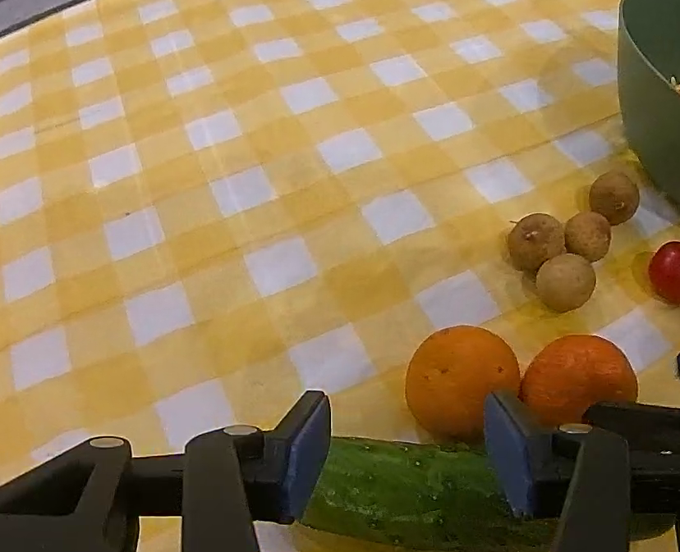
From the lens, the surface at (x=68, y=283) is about 29 centimetres away.
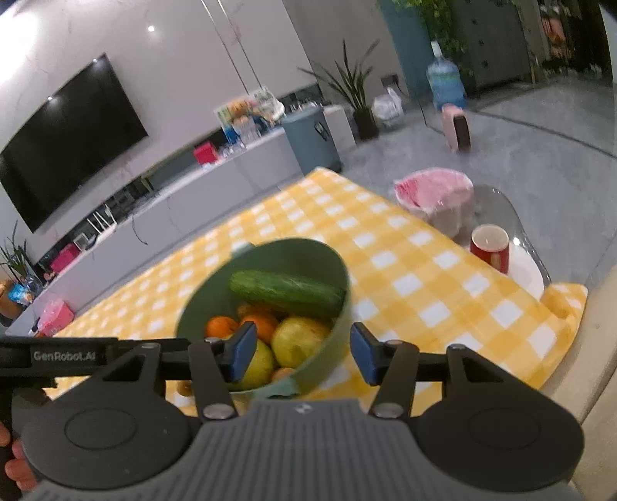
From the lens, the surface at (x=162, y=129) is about 157 centimetres away.
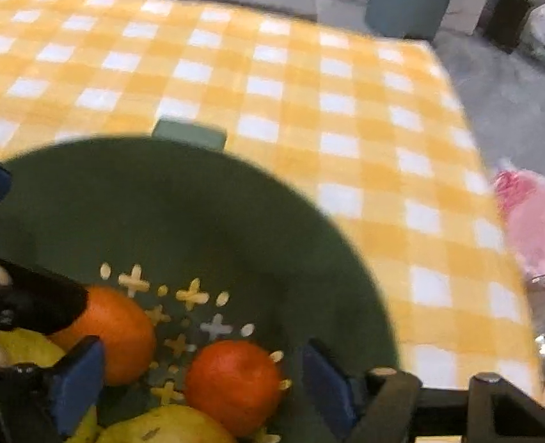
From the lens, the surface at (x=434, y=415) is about 9 centimetres away.
